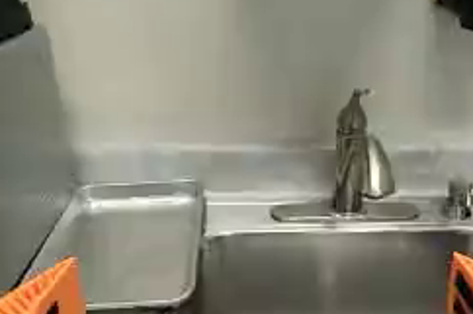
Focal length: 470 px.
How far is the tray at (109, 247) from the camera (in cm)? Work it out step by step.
Real size ≈ 23.5 cm
Opposite edges: (42, 251), (201, 243)
Apparent size = √((201 - 42)² + (251 - 243)²) = 159 px
Distance from the camera = focal length × real size / apparent size = 470 × 23.5 / 159 = 69.5 cm
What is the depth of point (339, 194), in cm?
78.4
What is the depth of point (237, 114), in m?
0.849
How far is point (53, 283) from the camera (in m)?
0.160
